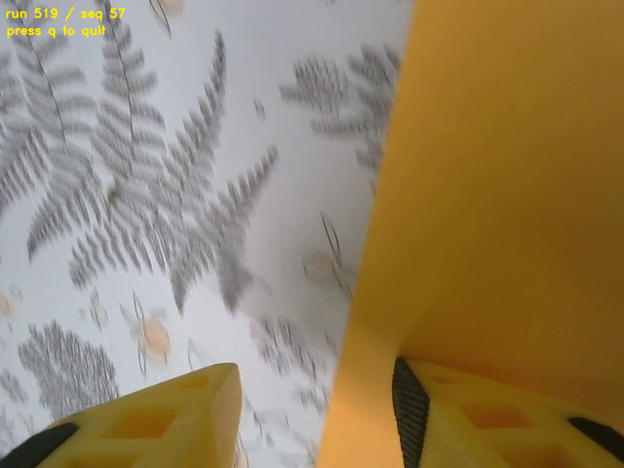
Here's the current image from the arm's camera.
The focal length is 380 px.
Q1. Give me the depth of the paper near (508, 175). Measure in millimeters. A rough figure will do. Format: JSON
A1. {"answer_mm": 73}

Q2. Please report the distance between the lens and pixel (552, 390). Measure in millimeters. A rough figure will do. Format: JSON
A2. {"answer_mm": 82}

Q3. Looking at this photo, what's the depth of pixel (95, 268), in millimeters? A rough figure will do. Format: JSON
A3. {"answer_mm": 127}

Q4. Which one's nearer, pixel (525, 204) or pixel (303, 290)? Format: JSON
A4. {"answer": "pixel (525, 204)"}

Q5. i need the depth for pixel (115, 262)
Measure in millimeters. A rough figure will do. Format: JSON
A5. {"answer_mm": 122}

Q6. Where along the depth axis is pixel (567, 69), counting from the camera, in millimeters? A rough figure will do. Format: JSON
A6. {"answer_mm": 65}

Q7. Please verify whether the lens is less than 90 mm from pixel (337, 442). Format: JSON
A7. {"answer": false}

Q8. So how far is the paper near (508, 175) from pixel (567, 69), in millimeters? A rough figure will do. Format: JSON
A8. {"answer_mm": 20}

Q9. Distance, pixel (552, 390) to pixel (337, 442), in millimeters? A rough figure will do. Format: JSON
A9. {"answer_mm": 61}

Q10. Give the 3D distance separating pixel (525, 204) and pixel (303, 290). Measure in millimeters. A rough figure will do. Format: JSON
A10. {"answer_mm": 55}

